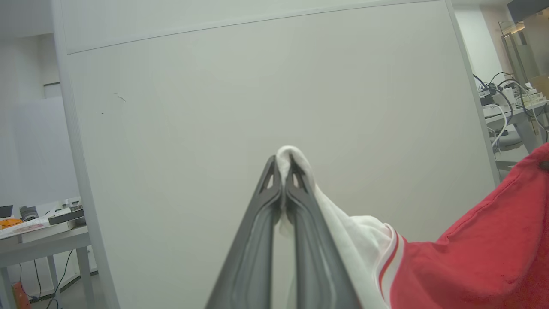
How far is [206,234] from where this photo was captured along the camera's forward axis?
0.521 meters

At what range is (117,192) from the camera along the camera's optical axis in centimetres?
49.7

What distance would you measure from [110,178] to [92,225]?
0.125m

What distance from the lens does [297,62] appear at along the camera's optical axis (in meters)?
0.538

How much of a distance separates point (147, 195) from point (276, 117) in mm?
374

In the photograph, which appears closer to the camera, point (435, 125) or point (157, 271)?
point (157, 271)

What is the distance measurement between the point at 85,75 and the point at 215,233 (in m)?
0.513

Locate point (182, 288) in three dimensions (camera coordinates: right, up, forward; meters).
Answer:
(-0.230, -0.351, 0.505)

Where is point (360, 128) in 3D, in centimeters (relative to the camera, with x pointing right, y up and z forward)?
(23.1, 4.8, 56.5)

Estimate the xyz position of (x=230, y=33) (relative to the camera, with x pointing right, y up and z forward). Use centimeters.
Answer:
(-11.5, 29.2, 53.7)

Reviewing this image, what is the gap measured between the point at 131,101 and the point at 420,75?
0.779 m

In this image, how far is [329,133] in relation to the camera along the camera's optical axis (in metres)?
0.556

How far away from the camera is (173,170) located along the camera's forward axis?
0.512 meters

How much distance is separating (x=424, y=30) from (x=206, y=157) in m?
0.716

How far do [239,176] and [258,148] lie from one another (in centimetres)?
8.5

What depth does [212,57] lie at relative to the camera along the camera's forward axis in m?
0.522

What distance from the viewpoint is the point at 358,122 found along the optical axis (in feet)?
1.845

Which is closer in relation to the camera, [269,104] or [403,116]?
[269,104]

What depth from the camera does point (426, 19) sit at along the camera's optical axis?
60.2 cm

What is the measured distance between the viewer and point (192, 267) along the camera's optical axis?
0.511 metres
